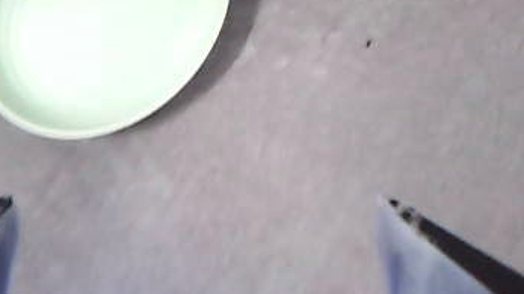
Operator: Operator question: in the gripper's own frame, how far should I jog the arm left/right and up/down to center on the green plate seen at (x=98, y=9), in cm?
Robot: left: 7.9 cm, then down: 5.6 cm
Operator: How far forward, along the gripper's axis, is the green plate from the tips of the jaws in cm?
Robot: 36.3 cm
